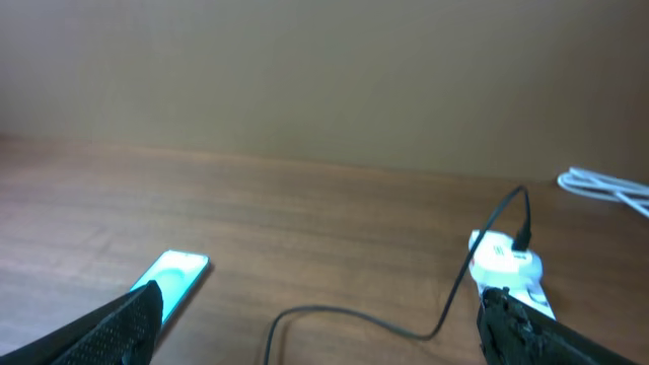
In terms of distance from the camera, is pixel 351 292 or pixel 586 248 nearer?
pixel 351 292

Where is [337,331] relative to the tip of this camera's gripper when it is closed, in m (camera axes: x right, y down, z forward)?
(0.017, 0.122, 0.249)

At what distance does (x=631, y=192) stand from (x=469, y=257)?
403 mm

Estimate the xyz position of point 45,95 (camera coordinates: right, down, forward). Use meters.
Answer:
(-0.634, -0.197, 0.748)

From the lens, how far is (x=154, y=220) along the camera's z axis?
51.0cm

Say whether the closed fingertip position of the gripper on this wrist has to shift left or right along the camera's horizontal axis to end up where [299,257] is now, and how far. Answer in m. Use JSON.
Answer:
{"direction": "left", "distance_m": 0.029}

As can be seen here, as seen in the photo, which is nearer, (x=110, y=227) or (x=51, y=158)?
(x=110, y=227)

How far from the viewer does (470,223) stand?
20.04 inches

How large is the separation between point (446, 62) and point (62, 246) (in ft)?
2.144

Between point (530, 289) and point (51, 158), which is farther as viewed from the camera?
point (51, 158)

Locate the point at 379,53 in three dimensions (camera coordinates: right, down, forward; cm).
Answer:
(10.1, -22.3, 56.9)

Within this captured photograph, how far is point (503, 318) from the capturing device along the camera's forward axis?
82mm

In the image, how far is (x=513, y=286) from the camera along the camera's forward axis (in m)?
0.353

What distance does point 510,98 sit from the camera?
0.565 metres

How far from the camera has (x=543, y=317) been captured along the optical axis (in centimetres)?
7.3

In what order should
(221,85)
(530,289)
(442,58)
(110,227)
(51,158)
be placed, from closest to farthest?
(530,289) → (110,227) → (442,58) → (221,85) → (51,158)

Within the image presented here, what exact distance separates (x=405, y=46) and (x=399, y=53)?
0.015 meters

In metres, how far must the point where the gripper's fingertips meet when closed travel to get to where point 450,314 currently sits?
0.325

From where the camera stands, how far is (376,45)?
563 millimetres

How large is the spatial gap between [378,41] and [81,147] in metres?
0.700

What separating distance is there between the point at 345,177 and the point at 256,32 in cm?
31.1

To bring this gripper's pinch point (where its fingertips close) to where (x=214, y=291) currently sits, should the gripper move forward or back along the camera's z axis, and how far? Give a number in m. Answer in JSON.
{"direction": "forward", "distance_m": 0.295}

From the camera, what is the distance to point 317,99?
0.631 metres

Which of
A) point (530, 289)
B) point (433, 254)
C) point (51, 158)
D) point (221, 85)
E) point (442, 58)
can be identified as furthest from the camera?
point (51, 158)

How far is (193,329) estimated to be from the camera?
34.4cm

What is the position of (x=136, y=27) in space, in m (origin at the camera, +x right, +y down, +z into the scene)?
(-0.357, -0.297, 0.629)

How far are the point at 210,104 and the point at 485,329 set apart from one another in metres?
0.679
